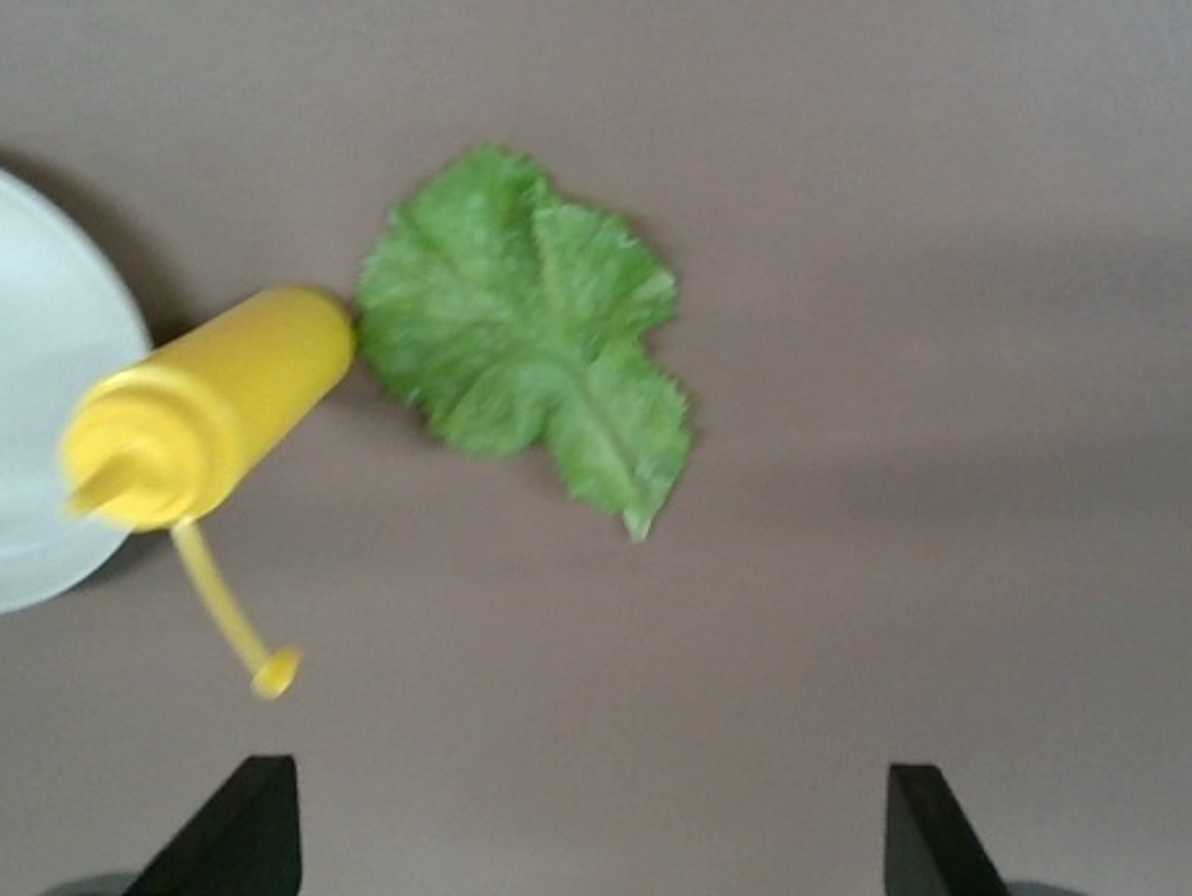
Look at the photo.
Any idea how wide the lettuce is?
14.3 cm
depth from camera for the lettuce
40.5 cm
